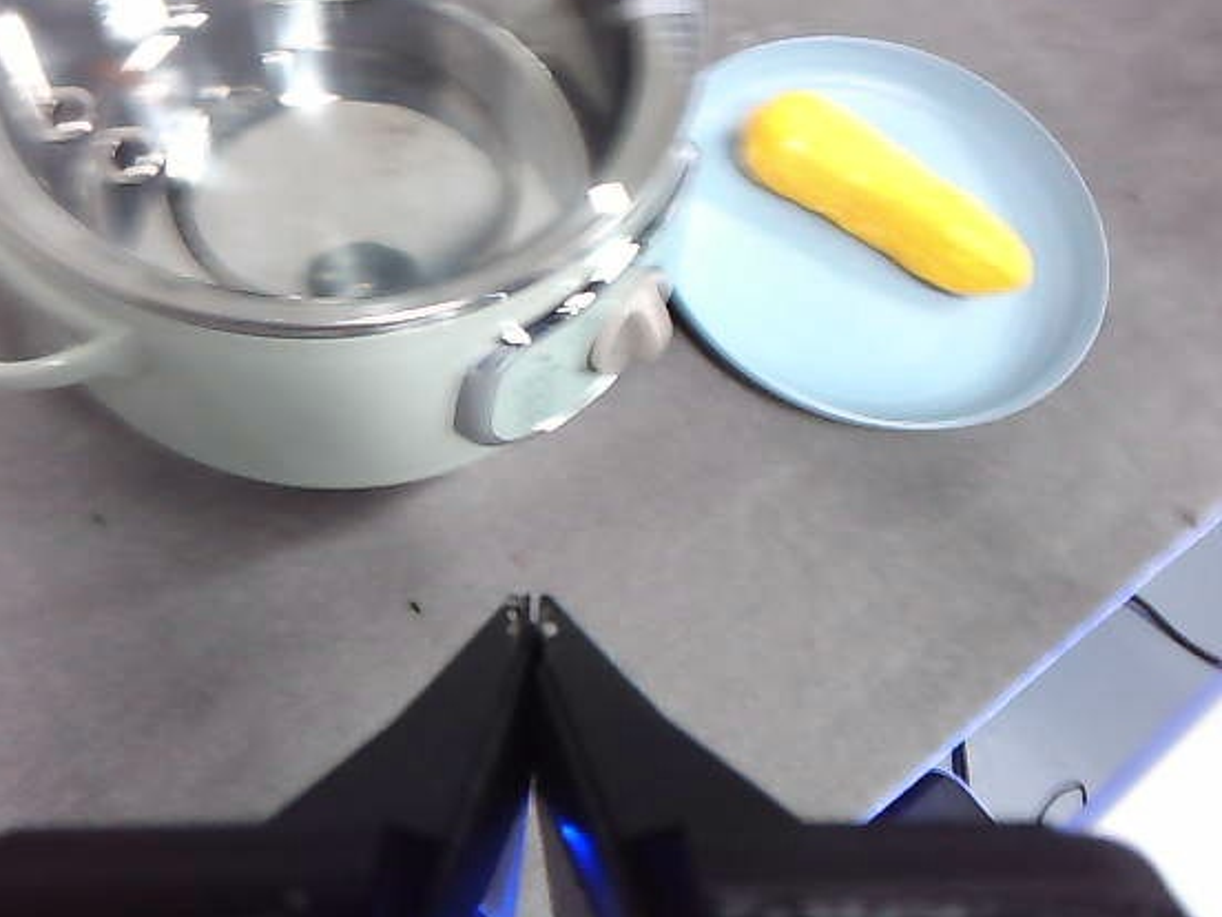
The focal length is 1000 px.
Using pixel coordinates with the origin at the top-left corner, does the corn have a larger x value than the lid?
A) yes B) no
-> A) yes
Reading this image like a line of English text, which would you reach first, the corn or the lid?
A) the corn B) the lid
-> B) the lid
